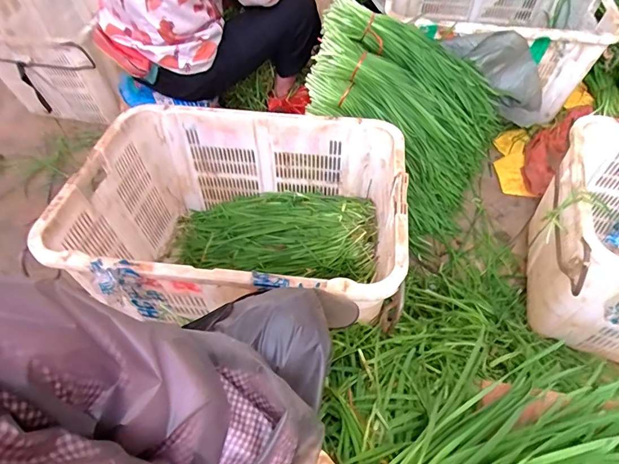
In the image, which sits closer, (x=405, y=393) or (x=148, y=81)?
(x=405, y=393)

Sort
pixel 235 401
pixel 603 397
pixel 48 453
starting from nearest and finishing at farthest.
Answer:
pixel 48 453 → pixel 235 401 → pixel 603 397

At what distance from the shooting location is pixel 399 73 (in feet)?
3.173

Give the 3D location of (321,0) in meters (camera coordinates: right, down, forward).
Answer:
(0.040, -0.796, 1.346)

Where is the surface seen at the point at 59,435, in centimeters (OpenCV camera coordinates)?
(-15.9, 12.9, 24.9)

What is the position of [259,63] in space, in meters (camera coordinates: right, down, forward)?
(-0.154, -0.519, 1.205)

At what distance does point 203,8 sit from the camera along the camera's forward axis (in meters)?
0.921

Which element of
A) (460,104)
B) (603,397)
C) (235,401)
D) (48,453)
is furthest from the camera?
(460,104)

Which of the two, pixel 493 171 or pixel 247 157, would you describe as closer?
pixel 247 157

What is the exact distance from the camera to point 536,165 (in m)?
1.279

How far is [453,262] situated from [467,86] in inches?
18.46

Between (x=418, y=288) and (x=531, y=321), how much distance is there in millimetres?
271

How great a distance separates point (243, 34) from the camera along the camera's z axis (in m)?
1.046

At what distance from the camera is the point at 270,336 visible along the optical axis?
44.4 cm

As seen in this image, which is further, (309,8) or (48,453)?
(309,8)

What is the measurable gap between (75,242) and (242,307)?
0.516 m

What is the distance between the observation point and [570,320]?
2.821 ft

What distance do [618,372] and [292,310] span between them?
894mm

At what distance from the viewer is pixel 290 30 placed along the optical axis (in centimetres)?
108.7

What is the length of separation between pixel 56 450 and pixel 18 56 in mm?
1320

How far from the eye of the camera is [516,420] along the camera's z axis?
483 mm

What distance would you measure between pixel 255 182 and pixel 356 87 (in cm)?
36.6

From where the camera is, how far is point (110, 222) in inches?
35.84
